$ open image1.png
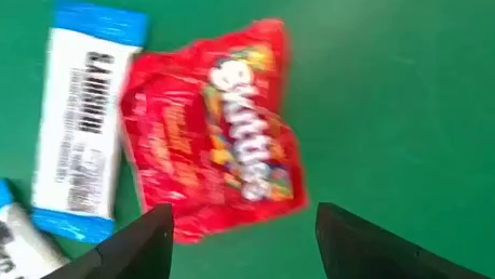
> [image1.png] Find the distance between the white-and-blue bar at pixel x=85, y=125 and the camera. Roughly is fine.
0.13 m
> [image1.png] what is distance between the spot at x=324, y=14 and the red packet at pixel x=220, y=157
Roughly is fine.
0.07 m
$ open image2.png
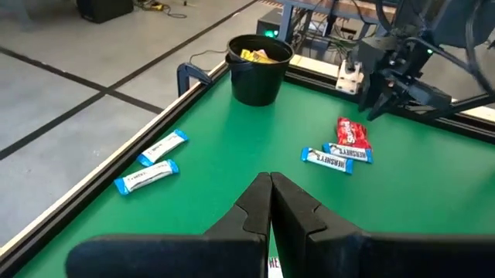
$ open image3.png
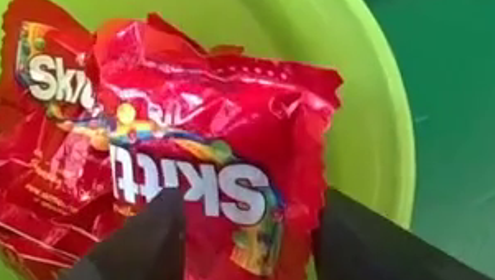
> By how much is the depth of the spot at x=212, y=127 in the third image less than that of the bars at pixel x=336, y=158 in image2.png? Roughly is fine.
0.36 m
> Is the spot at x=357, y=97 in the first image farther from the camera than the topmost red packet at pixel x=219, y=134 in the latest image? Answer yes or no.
yes
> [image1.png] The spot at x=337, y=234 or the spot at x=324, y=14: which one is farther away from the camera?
the spot at x=324, y=14
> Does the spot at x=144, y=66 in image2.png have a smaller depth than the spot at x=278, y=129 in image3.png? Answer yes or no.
no
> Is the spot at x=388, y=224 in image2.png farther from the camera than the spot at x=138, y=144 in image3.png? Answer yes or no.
yes
